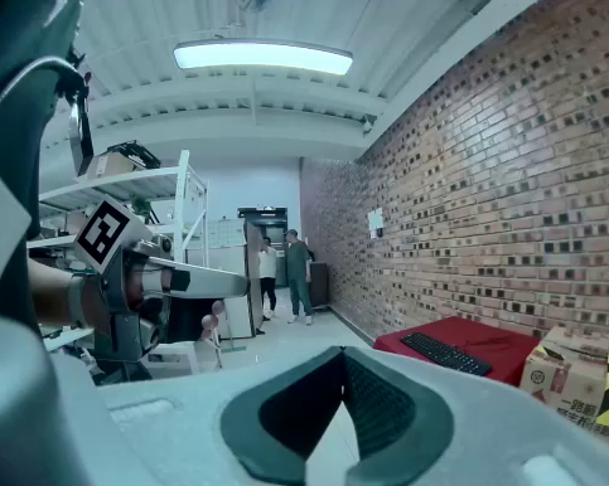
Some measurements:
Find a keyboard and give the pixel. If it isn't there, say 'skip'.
(445, 355)

